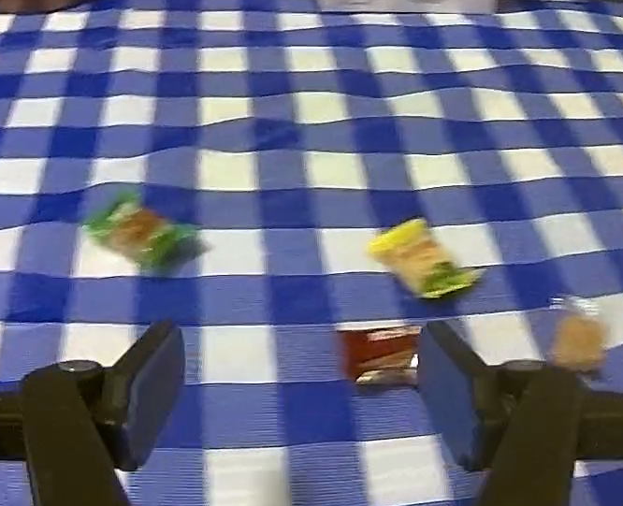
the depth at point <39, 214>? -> roughly 12.2 inches
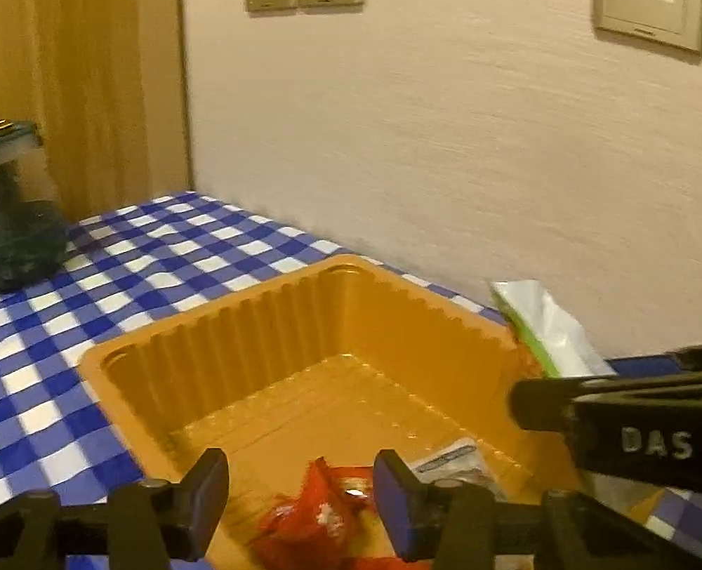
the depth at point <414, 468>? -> roughly 10.6 inches
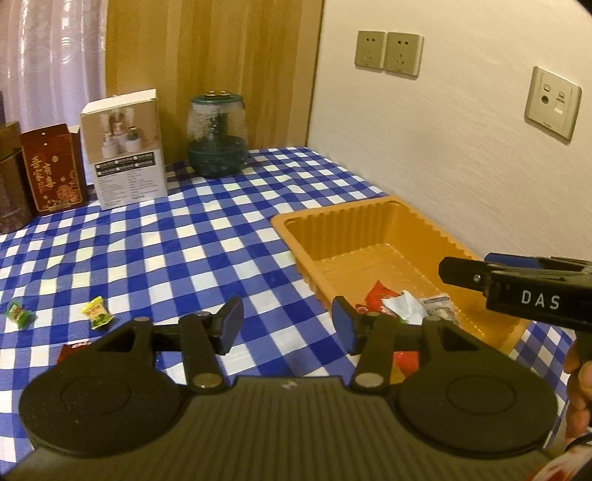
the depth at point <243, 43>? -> roughly 19.8 inches
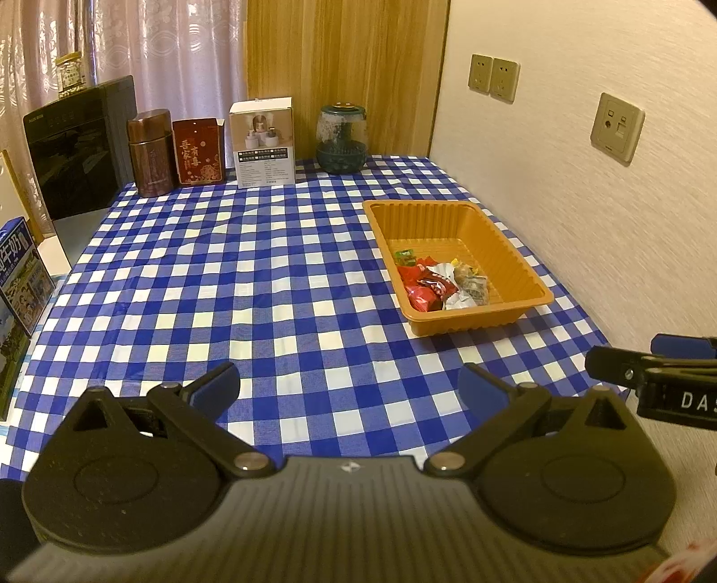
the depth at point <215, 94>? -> roughly 52.3 inches
